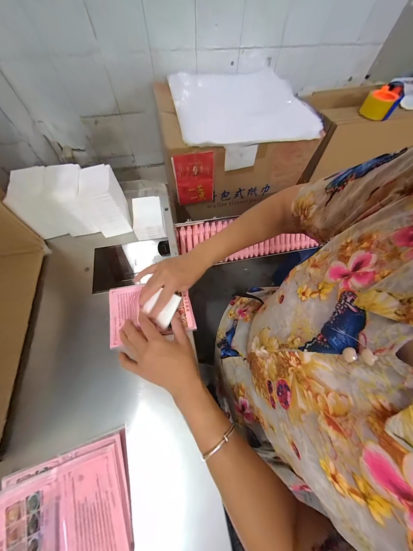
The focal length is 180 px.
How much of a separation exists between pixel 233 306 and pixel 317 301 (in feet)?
0.919

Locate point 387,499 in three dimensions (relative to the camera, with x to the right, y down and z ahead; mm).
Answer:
(114, 141, 115)

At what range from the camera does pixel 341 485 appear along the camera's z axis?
137 millimetres

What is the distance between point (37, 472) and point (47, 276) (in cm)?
36.9

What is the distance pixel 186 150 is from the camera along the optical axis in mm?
518

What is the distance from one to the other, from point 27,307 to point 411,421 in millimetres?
608

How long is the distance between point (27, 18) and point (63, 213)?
0.565 meters

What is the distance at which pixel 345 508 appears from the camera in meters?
0.136

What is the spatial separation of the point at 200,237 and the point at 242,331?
28.2 centimetres

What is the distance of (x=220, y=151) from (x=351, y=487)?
65.3cm

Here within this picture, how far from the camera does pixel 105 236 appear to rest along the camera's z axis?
444 mm

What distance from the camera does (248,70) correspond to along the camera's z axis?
677 millimetres

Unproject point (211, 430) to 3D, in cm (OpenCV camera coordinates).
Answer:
(0.7, 21.8, 25.5)

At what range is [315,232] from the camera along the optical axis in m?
0.301

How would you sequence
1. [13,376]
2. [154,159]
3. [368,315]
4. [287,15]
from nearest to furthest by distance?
[368,315], [13,376], [287,15], [154,159]

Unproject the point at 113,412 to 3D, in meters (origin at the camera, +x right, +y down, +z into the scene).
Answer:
(-0.326, 0.479, 0.638)

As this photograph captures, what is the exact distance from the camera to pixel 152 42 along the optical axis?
1.827 feet

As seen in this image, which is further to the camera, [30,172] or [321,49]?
[321,49]

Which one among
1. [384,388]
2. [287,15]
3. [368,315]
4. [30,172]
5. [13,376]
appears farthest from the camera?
[287,15]

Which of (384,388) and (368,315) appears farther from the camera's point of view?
(368,315)

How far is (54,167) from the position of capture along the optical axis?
40.1 centimetres

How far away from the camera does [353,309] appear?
169 millimetres

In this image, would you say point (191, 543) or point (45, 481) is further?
point (191, 543)
